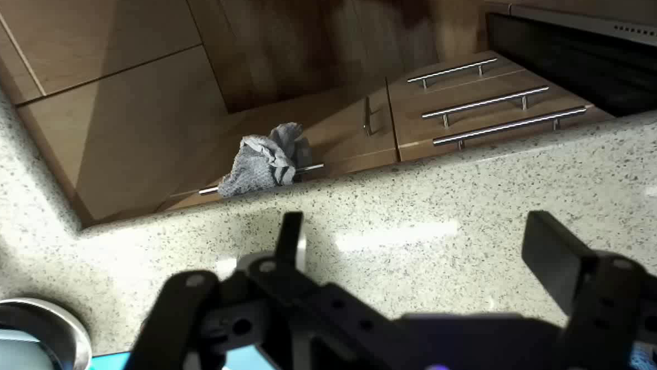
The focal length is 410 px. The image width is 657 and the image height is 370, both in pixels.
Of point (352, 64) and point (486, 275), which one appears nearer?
point (486, 275)

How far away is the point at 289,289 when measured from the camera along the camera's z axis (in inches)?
4.12

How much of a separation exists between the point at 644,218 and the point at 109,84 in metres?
0.877

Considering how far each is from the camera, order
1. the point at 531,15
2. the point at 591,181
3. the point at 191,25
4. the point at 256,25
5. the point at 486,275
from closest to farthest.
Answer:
the point at 591,181 < the point at 486,275 < the point at 531,15 < the point at 191,25 < the point at 256,25

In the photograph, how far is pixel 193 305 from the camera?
0.099 metres

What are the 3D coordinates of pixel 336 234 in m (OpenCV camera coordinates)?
(0.012, 0.067, 0.553)

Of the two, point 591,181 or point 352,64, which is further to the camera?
point 352,64

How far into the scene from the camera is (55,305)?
62.9 cm

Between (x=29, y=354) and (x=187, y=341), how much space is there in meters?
0.677

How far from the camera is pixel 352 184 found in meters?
0.520

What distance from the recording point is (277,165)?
0.595 metres

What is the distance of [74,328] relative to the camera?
0.634 metres

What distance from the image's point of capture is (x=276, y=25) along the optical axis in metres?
1.257

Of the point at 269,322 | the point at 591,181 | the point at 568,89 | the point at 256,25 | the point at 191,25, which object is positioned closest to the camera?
the point at 269,322

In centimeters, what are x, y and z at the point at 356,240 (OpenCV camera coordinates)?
(3.8, 7.6, 55.4)

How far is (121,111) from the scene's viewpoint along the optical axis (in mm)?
784

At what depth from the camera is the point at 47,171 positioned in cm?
57.6

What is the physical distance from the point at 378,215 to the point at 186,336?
0.457m

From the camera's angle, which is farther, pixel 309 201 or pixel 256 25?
pixel 256 25

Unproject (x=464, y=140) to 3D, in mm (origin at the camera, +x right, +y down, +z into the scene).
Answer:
(193, -63, 572)

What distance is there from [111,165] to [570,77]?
82.3 cm

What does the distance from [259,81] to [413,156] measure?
83.5 centimetres

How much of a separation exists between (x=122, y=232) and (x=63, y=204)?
0.301 ft
